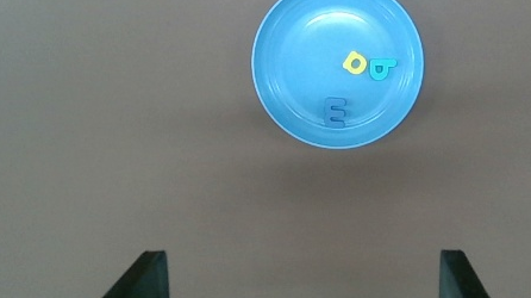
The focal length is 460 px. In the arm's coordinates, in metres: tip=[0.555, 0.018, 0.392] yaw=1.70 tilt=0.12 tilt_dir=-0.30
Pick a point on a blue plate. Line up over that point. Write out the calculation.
Blue plate: pixel (337, 54)
Spot straight below the gripper: (342, 74)
Error right in the image ≈ -0.006 m
Error up in the image ≈ 0.024 m
Image right, in the arm's axes = (cos(yaw), sin(yaw)) = (cos(1.70), sin(1.70)) = (-0.129, 0.992)
Image up, in the arm's axes = (-sin(yaw), cos(yaw)) = (-0.992, -0.129)
Move = error right × image right + error up × image up = -0.006 × (-0.129, 0.992) + 0.024 × (-0.992, -0.129) = (-0.023, -0.009) m
New position = tip + move = (0.555, 0.018) + (-0.023, -0.009) = (0.532, 0.009) m
Distance to move = √((-0.023)² + (-0.009)²) = 0.025 m
Lined up to begin with (within 0.02 m)? 0.025 ≥ 0.02, so no
